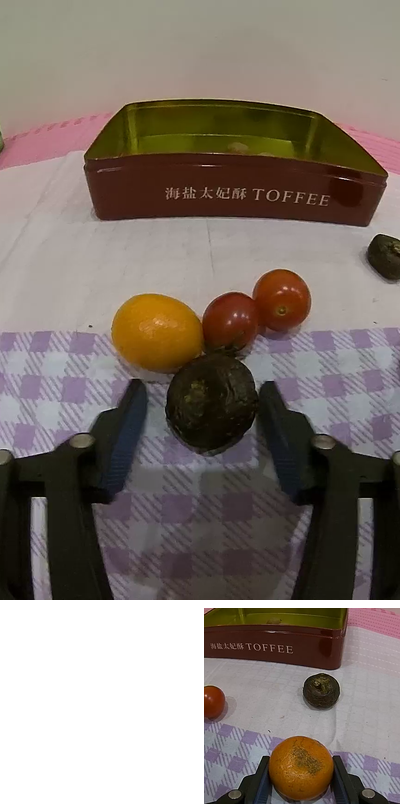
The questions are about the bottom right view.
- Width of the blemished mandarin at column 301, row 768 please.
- My estimate is 1.5 inches.
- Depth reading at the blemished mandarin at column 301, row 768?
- About 3.7 inches.
